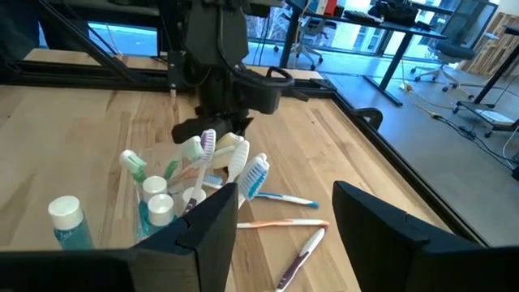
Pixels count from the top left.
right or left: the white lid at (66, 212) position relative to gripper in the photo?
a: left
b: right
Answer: a: left
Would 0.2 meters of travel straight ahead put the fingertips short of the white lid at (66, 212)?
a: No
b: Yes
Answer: a: No
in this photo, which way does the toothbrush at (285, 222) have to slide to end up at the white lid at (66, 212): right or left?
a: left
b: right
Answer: a: left
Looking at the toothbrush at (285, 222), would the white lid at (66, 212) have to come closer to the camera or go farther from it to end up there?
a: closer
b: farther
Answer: b: farther
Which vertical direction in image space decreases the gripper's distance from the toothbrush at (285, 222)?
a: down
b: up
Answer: a: down
